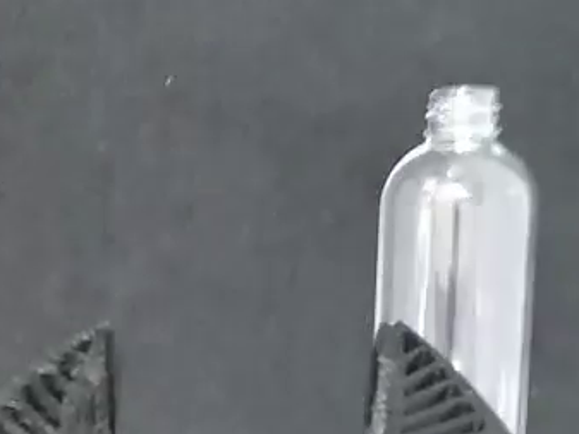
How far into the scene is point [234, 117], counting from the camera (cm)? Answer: Roughly 23.3 cm.
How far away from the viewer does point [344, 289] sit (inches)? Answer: Roughly 9.6 in.
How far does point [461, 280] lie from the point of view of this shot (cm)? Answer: Roughly 22.2 cm.
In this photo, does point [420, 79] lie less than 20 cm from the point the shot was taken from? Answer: No.
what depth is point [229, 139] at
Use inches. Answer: Roughly 9.2 in.
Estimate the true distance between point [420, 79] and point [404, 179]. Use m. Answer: Roughly 0.037 m.
